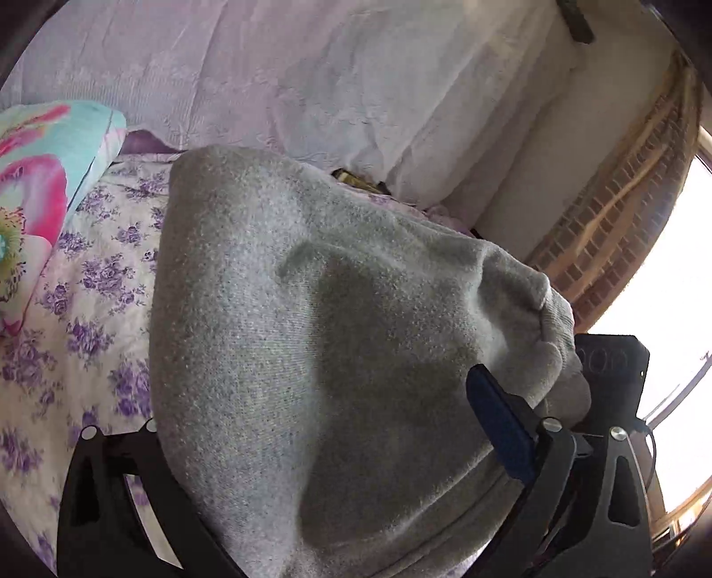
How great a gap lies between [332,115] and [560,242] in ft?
2.088

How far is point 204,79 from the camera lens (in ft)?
1.079

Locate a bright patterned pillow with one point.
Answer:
(36, 178)

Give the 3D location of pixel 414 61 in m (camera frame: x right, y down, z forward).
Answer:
(0.125, -0.474, 0.405)

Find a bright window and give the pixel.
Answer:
[668, 267]

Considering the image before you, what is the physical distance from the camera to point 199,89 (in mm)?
341

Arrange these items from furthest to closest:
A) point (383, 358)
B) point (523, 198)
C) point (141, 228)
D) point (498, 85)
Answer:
point (523, 198) > point (498, 85) > point (141, 228) > point (383, 358)

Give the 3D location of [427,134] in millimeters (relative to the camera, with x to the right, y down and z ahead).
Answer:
(173, -368, 549)

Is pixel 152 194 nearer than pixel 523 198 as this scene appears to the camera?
Yes

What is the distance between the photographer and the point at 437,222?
29.18 inches

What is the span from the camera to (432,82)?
447 millimetres

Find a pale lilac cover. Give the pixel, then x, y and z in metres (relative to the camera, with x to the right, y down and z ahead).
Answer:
(312, 67), at (-0.076, -0.413, 0.375)

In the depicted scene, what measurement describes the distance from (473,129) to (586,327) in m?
0.644

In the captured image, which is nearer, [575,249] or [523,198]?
[575,249]

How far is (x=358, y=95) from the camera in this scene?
436 mm

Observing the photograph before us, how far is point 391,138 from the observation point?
524mm

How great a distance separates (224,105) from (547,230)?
3.021 feet

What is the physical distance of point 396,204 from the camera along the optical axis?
65.5 cm

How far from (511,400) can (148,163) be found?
59.7 cm

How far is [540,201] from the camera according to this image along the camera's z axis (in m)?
0.714
